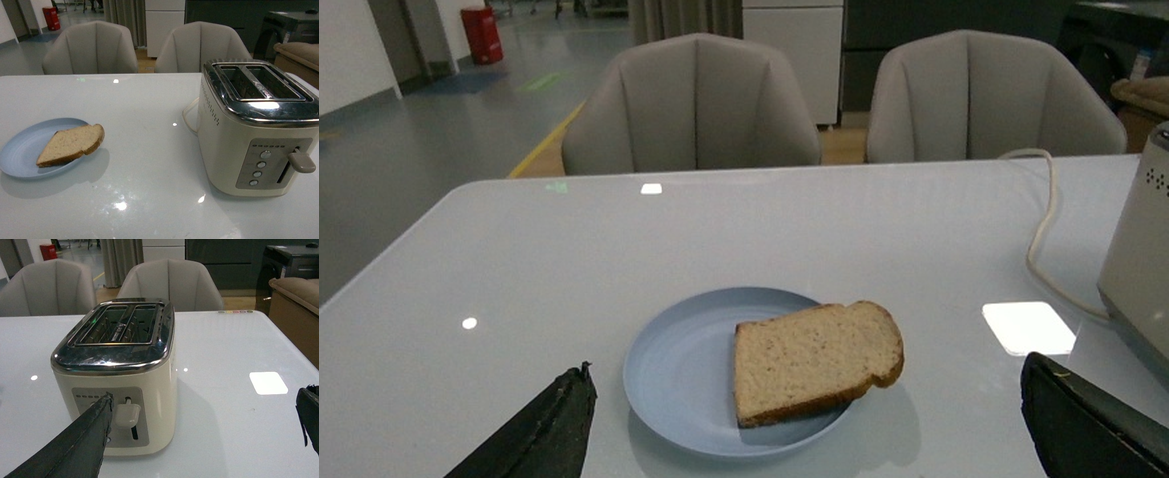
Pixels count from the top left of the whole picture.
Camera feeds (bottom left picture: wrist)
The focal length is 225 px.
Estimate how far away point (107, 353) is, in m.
0.271
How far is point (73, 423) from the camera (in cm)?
7.8
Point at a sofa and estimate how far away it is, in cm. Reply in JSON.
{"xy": [317, 315], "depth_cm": 123.3}
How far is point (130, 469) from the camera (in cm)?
34.2
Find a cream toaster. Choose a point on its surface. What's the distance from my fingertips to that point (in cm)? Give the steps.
Where the fingertips would meet: at (195, 396), depth: about 10.0 cm
Cream toaster: at (117, 377), depth: about 25.6 cm
Ahead = object depth - fingertip depth = 25.6 - 10.0 = 15.6 cm
Right of the fingertips: about -7.6 cm
Down from the fingertips: about 1.4 cm
Distance = sqrt(ahead^2 + right^2 + down^2) = sqrt(15.6^2 + (-7.6)^2 + 1.4^2) = 17.4 cm
